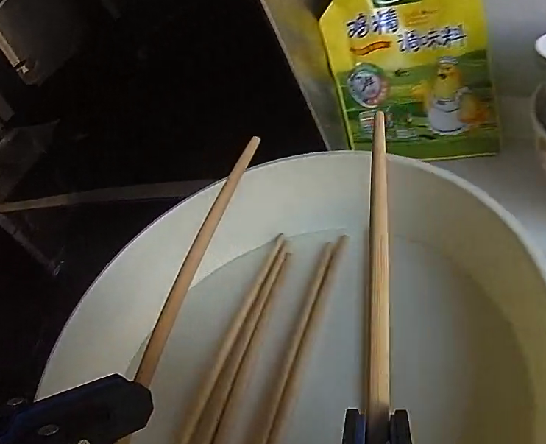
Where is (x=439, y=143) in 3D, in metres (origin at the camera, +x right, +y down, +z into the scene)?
(0.127, -0.066, 0.338)

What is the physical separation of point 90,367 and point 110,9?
0.281 metres

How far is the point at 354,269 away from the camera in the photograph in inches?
10.51

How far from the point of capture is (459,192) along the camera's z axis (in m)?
0.204

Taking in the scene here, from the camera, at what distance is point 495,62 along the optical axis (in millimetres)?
299

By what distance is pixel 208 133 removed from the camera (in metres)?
0.405

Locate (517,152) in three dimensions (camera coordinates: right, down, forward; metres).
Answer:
(0.188, -0.063, 0.320)

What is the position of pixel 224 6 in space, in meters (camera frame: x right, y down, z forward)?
(-0.040, -0.152, 0.293)

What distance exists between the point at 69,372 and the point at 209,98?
234 millimetres

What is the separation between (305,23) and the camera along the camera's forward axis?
323mm

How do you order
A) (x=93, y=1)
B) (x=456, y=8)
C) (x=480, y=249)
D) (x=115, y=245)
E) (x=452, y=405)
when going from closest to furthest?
(x=452, y=405) < (x=480, y=249) < (x=456, y=8) < (x=93, y=1) < (x=115, y=245)

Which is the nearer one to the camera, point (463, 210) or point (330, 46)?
point (463, 210)

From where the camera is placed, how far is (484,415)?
174mm

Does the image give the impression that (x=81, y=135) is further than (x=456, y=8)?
Yes

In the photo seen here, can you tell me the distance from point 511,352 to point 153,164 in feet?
1.328

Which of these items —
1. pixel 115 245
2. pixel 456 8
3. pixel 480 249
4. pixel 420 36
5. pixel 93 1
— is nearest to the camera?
pixel 480 249

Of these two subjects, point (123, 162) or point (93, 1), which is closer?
point (93, 1)

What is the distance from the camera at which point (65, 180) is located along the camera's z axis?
0.638m

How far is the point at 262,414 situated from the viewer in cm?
22.6

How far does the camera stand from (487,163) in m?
0.325

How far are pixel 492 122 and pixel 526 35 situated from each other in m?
0.075

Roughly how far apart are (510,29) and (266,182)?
207 mm

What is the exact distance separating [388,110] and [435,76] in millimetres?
48
